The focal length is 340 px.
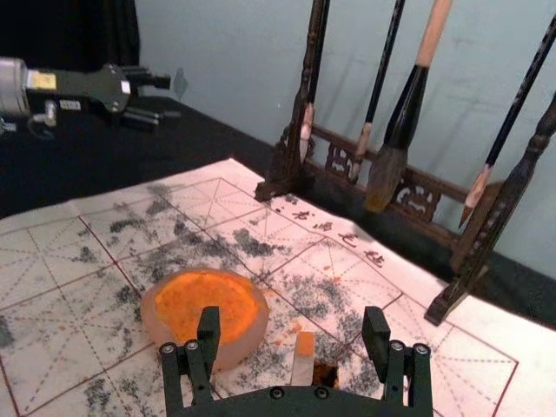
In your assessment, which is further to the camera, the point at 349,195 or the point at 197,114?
the point at 197,114

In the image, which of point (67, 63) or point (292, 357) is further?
point (67, 63)

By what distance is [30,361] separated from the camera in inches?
9.18

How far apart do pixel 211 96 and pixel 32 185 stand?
1.345 feet

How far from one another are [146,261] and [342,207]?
25.6 cm

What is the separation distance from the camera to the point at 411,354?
13.7 centimetres

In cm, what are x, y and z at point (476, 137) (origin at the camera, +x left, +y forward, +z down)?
(-23.5, 39.7, -8.3)

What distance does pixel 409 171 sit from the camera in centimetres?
33.3

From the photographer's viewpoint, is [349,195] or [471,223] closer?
[471,223]

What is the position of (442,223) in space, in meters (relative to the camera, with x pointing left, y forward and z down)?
(-0.217, 0.443, 0.019)

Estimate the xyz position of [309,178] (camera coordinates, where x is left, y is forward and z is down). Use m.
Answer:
(-0.049, 0.497, -0.044)

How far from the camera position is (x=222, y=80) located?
69.4 centimetres

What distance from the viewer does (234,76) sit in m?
0.664

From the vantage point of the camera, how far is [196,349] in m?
0.137

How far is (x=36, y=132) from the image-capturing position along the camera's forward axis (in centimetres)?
34.6

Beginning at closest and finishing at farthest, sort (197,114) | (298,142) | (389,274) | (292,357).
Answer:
(292,357)
(389,274)
(298,142)
(197,114)

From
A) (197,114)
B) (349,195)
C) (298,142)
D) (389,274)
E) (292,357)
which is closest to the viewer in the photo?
(292,357)

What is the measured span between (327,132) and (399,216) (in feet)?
0.418

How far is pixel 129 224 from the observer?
0.379 metres

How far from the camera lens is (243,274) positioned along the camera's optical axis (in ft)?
1.087

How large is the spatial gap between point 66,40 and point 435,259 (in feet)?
3.101

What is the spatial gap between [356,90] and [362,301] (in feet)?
1.044

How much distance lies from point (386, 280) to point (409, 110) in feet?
0.531
